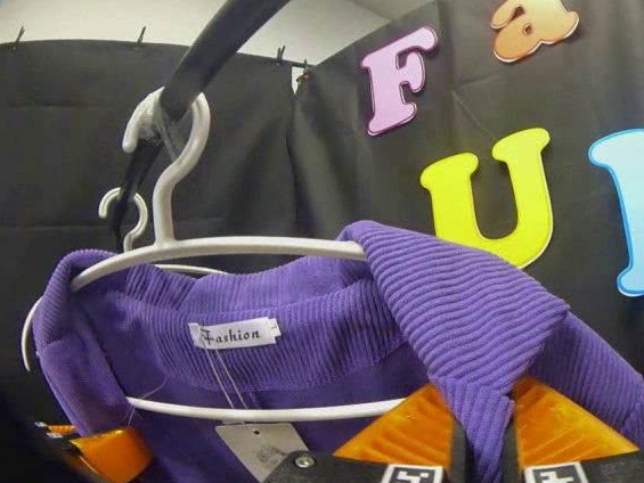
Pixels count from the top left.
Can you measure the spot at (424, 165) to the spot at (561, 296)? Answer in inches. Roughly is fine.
18
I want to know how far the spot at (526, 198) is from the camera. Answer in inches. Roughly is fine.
24
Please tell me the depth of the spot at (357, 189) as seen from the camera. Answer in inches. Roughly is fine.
40
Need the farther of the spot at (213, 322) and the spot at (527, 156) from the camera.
spot at (527, 156)
